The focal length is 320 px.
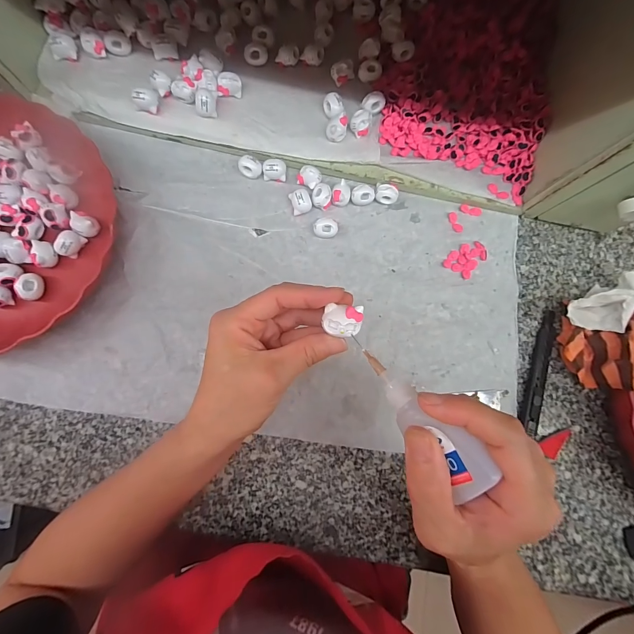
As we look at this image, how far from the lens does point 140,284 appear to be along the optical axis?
0.328 meters

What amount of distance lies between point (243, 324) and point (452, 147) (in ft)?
1.041

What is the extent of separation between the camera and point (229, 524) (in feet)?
1.036

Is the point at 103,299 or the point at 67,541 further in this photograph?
the point at 103,299

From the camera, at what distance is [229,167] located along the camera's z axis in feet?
1.156

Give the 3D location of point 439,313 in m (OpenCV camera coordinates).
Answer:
(0.132, -0.005, 0.356)

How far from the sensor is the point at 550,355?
0.363 m

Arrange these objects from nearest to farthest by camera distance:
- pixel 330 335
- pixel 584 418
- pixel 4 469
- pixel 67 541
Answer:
1. pixel 330 335
2. pixel 67 541
3. pixel 4 469
4. pixel 584 418

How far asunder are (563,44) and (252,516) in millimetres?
603

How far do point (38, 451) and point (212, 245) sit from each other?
25.4cm

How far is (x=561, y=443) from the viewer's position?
0.355m

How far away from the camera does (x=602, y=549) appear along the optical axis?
0.347m

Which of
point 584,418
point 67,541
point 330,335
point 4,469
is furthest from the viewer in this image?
point 584,418

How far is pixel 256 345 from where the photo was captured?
20.6 cm

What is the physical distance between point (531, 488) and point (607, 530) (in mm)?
306

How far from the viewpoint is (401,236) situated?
36.3cm

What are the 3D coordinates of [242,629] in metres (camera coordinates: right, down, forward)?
(-0.045, 0.182, 0.202)

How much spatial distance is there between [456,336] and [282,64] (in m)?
0.361

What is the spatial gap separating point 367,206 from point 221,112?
0.627ft

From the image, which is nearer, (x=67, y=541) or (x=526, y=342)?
(x=67, y=541)

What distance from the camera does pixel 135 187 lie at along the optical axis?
0.335 metres

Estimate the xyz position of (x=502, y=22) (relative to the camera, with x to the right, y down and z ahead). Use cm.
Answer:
(22.0, -35.2, 36.9)
